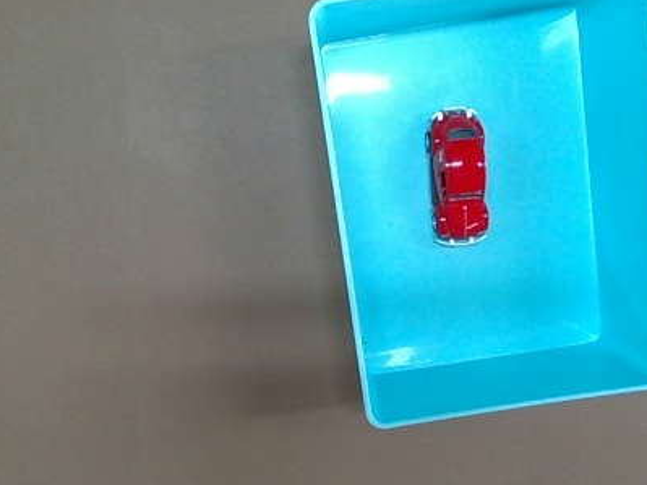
[request] Looking at this image, is the toy at pixel [458, 177] placed to the right or the left of the box at pixel [626, 166]?
[reply] left
[request] Can you tell me if the toy at pixel [458, 177] is narrow enough for a gripper that opens to 30 millimeters? Yes or no?
[reply] no
